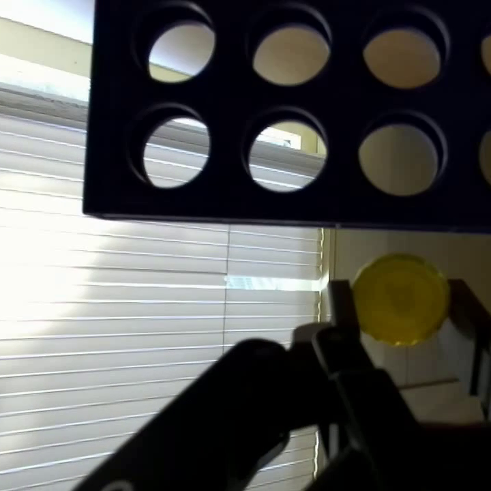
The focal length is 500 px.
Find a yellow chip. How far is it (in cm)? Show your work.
Pixel: (398, 287)
Endpoints: (400, 254), (400, 344)
Span in pixels = 344 - 254 = 90 px
True span ≈ 2.8 cm
Depth = focal length × true span / span in pixels = 500 × 2.8 / 90 = 15.6 cm
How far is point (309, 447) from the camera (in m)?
0.779
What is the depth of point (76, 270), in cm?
59.1
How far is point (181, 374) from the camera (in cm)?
67.0
